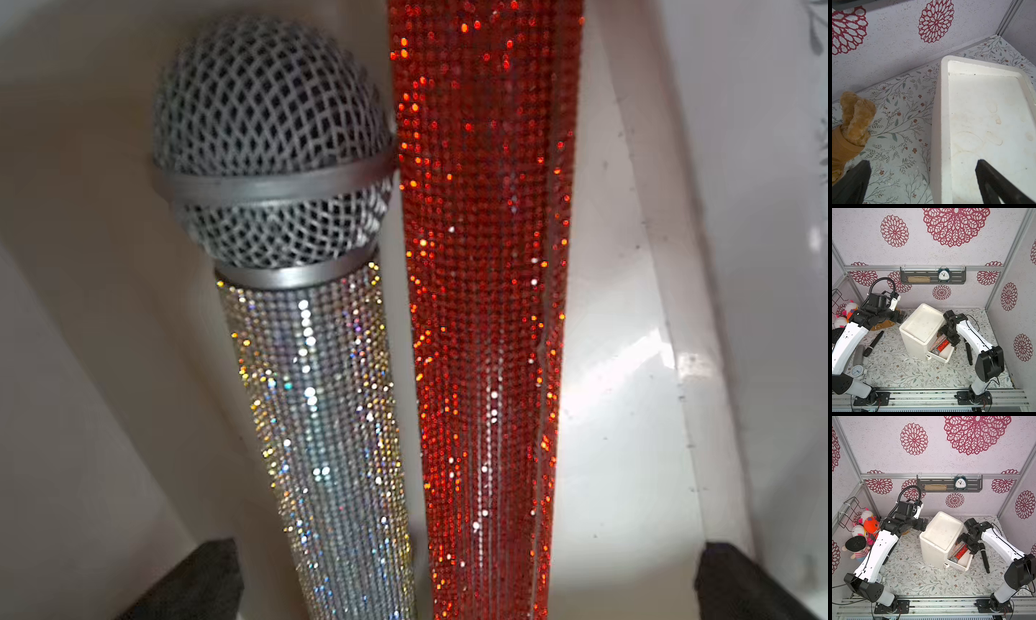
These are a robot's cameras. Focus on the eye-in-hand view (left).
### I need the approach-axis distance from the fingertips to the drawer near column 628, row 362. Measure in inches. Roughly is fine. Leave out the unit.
3

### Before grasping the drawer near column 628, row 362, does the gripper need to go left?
no

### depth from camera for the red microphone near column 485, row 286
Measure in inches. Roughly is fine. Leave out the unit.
4

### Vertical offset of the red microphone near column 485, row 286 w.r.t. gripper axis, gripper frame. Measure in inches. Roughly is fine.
up: 2

